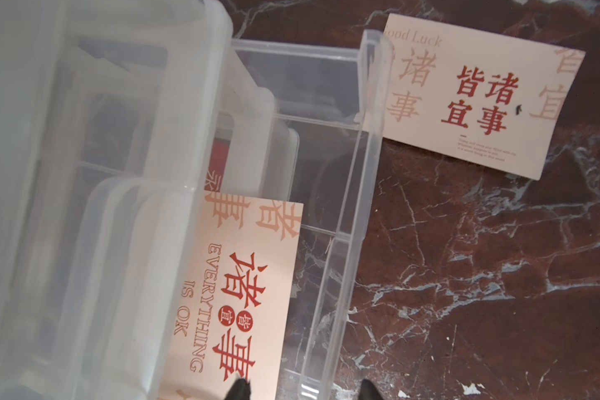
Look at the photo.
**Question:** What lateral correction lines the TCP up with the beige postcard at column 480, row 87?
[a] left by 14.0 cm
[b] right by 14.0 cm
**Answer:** b

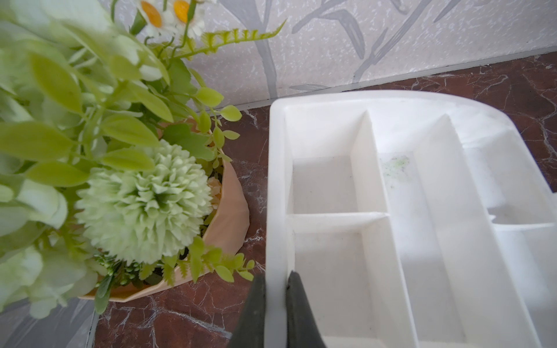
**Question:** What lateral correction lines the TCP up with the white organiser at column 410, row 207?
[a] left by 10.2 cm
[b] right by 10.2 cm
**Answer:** b

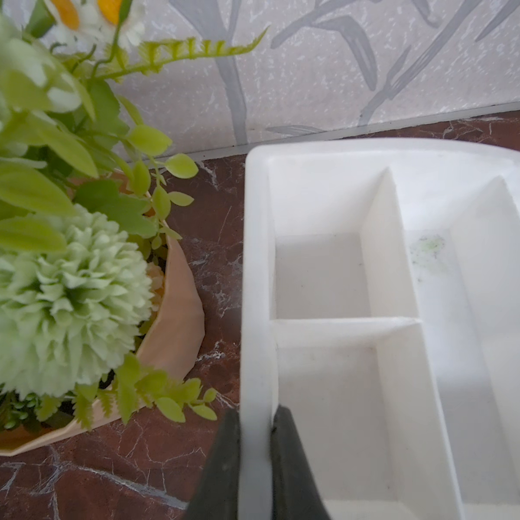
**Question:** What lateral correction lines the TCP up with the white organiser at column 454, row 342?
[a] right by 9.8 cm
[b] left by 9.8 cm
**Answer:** a

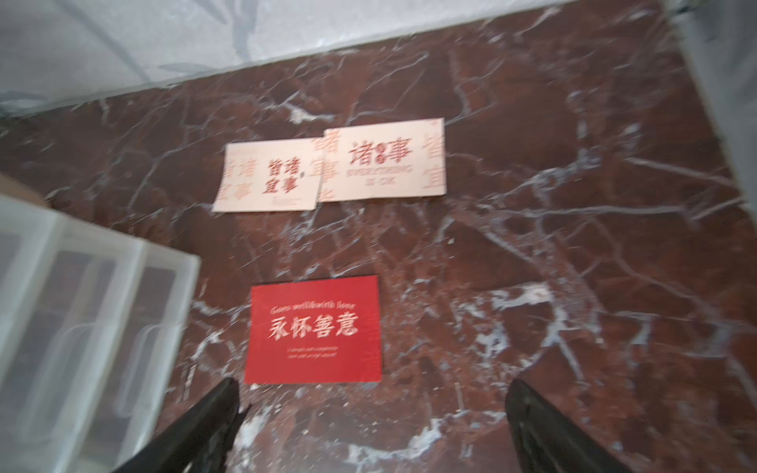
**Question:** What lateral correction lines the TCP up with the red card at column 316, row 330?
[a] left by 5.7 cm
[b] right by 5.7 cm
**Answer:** a

